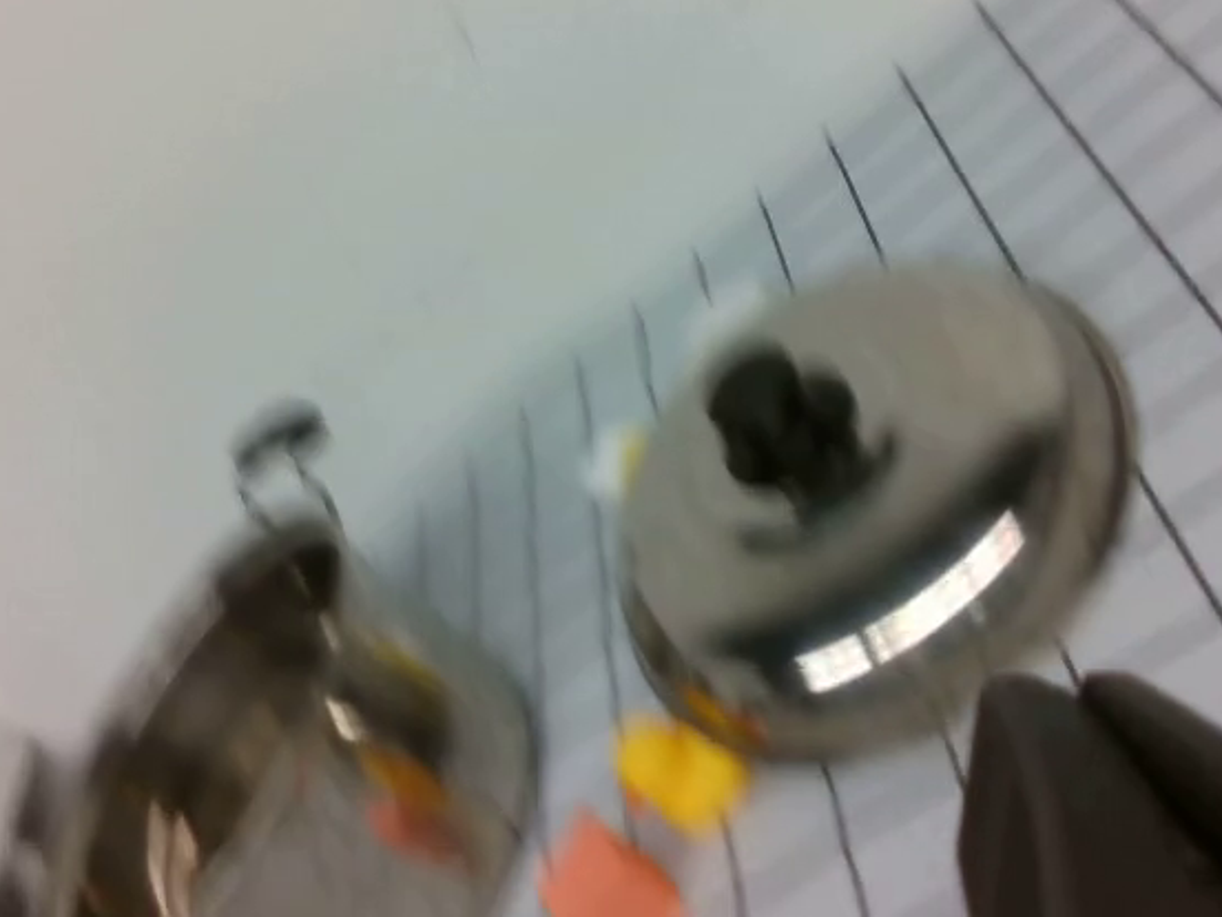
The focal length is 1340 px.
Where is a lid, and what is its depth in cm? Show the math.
Location: (879, 490)
Edges: (627, 570), (1132, 436)
Size in pixels = √((1132 - 627)² + (570 - 436)²) = 522 px
Physical size ≈ 20.0 cm
Depth = focal length × physical size / size in pixels = 1340 × 20.0 / 522 = 51.3 cm
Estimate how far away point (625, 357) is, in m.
0.804
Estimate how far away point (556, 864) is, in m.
0.532
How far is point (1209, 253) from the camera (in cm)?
51.3
